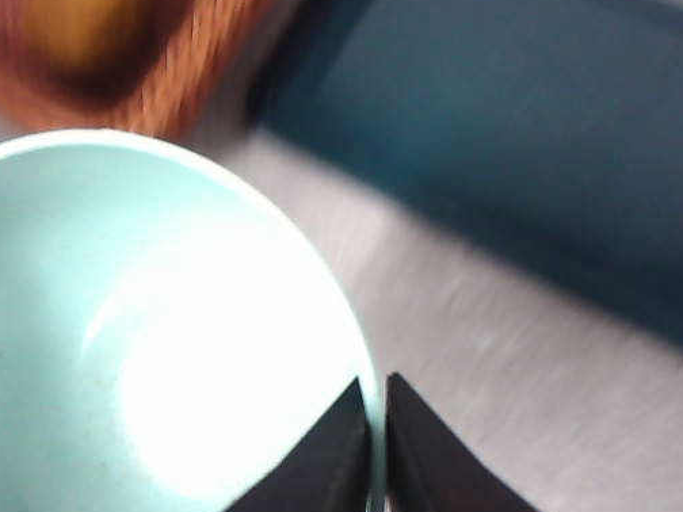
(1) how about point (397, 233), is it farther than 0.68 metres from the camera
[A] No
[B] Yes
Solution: A
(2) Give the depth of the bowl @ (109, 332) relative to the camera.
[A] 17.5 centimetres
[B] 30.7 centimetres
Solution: A
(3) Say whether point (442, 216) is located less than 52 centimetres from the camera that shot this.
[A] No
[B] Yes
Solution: B
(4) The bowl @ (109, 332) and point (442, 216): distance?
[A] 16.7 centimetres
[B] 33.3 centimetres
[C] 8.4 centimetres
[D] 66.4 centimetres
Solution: A
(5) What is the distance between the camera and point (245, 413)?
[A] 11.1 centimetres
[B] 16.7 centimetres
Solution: B
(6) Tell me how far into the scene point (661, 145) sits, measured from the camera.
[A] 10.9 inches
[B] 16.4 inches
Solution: A
